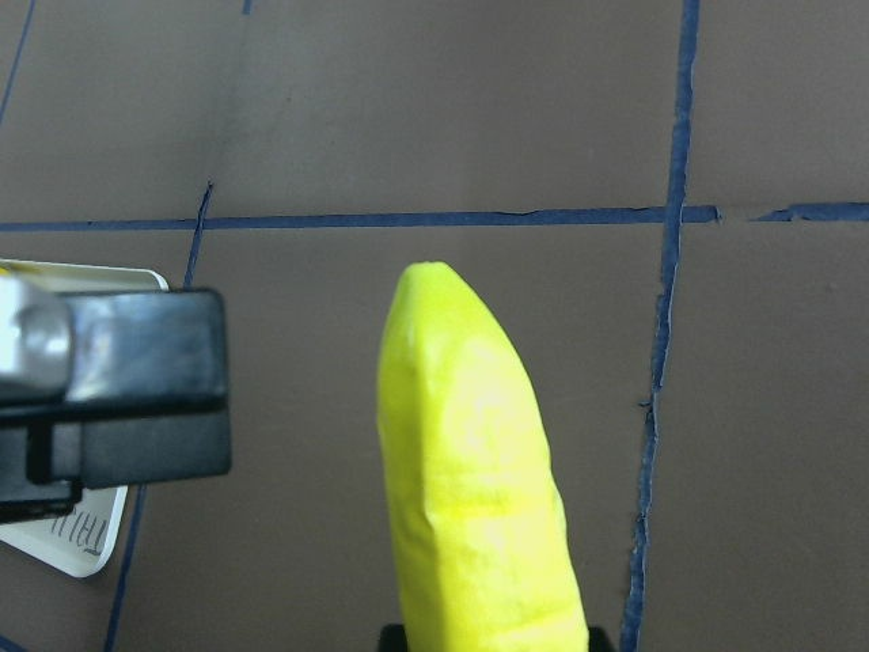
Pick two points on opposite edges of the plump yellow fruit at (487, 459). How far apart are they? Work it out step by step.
Actual size ≈ 3.2 cm
Endpoints: (386, 479), (548, 448)
Apparent size = √((548 - 386)² + (479 - 448)²) = 165 px
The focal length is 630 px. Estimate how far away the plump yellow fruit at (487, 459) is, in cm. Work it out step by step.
Depth = focal length · actual size / apparent size = 630 · 3.2 / 165 = 12.2 cm
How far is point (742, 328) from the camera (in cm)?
33.8
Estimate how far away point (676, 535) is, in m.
0.33
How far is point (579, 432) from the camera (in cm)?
36.7
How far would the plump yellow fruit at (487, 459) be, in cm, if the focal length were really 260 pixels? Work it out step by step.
Depth = focal length · actual size / apparent size = 260 · 3.2 / 165 = 5.0 cm
